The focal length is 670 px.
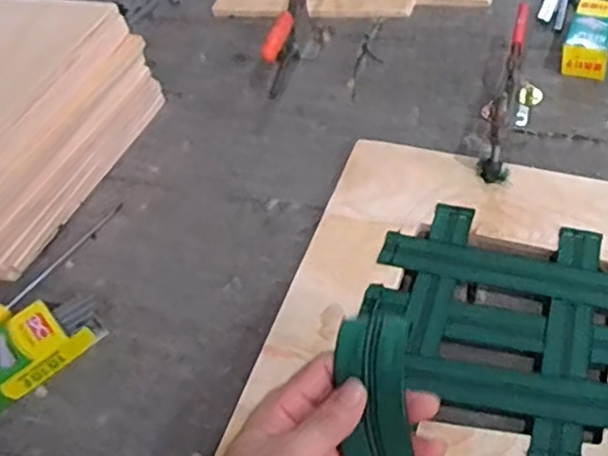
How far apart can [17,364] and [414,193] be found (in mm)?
468

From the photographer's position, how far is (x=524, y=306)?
0.70m

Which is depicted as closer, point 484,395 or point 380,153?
point 484,395

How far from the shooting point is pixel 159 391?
2.453ft

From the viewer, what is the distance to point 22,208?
0.87 metres

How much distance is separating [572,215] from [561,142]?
0.14m

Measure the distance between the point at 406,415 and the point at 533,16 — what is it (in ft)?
2.65

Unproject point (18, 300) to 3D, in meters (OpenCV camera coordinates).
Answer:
(-0.325, 0.083, 0.864)

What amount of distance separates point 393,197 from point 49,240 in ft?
1.43

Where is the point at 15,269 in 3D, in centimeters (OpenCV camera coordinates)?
(-33.7, 4.9, 88.5)

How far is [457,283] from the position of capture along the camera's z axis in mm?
729

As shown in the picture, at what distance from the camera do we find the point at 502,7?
1.04 metres

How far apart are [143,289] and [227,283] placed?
100 millimetres

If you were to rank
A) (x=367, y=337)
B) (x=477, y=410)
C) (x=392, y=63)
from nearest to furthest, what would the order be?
1. (x=367, y=337)
2. (x=477, y=410)
3. (x=392, y=63)

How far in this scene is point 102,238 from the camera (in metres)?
0.91

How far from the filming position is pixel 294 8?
1025 millimetres

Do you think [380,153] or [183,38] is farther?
[183,38]

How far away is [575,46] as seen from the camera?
880 mm

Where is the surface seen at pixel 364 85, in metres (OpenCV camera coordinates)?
(0.092, -0.212, 0.995)

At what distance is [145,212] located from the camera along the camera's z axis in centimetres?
93.2

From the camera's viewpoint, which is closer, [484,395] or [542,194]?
[484,395]

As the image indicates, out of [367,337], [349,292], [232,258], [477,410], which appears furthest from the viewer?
[232,258]

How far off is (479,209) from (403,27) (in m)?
0.41
